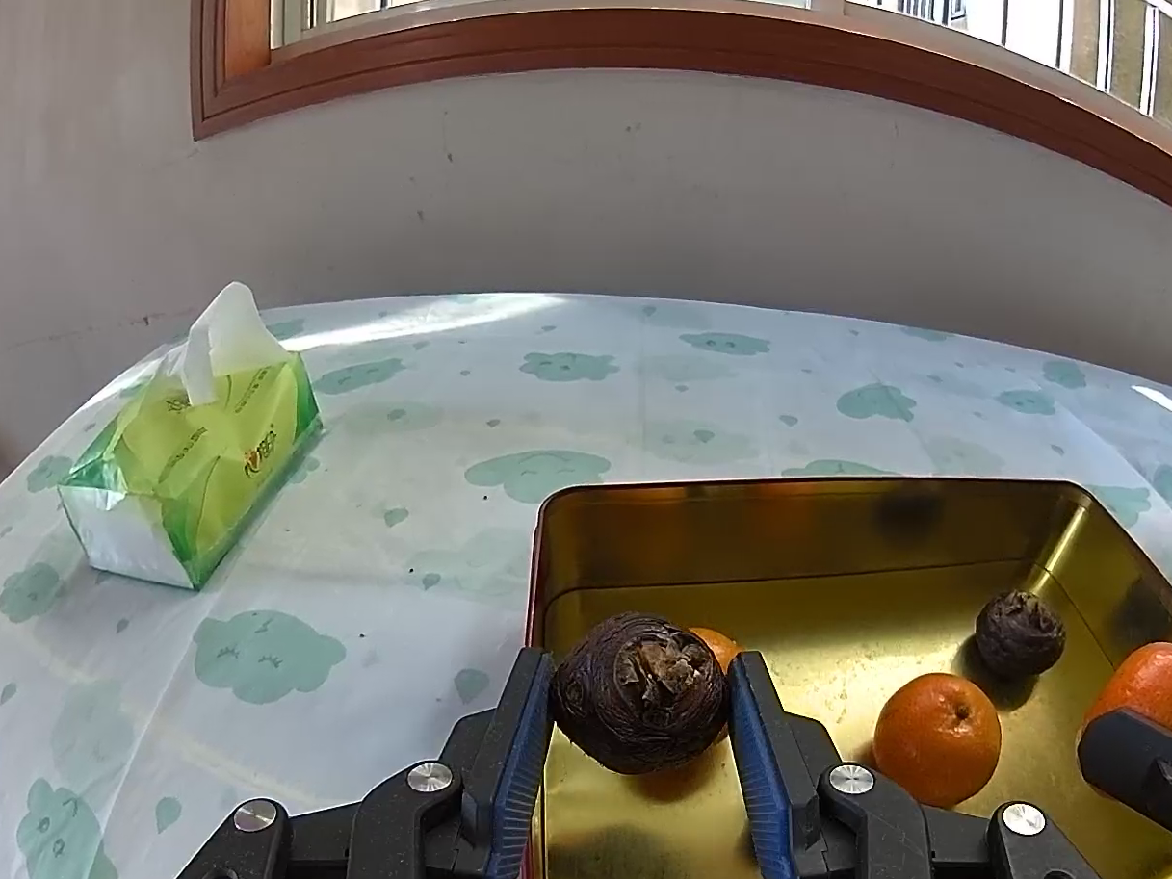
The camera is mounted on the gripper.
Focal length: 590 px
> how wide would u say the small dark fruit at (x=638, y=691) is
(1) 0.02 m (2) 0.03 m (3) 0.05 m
(2) 0.03 m
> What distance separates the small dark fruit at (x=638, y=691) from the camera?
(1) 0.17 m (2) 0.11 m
(2) 0.11 m
